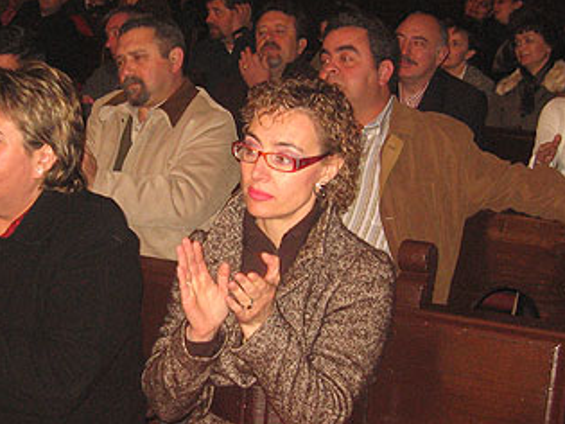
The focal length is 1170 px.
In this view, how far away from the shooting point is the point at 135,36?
13.3 feet

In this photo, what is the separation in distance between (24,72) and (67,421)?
0.80 m

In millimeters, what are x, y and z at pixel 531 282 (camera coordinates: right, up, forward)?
(764, -218, 3656)

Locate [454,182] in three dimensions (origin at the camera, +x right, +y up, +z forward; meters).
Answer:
(0.52, 0.09, 3.57)

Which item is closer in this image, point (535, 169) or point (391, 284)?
point (391, 284)

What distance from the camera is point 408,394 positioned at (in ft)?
8.96

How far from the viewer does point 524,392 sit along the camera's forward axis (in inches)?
103

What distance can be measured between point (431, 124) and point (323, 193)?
108 centimetres

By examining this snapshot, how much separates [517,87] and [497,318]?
3.90m

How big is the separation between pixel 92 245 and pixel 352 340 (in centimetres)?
59

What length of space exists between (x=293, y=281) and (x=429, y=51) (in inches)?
107

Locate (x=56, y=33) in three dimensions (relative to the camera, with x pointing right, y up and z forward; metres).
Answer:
(-1.73, 1.37, 8.89)

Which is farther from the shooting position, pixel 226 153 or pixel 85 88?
pixel 85 88

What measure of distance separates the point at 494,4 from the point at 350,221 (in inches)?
257

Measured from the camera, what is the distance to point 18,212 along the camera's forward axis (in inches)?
104

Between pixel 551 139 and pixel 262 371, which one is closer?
pixel 262 371

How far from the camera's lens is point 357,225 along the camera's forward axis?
3584 millimetres

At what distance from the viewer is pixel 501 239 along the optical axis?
146 inches

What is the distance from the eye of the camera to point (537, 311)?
3.79 metres

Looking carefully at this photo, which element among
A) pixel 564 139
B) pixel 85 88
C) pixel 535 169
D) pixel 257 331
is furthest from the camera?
pixel 85 88

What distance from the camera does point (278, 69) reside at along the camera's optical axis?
570 centimetres

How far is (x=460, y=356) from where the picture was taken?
8.75ft

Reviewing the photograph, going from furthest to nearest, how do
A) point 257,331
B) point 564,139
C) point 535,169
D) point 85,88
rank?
point 85,88
point 564,139
point 535,169
point 257,331
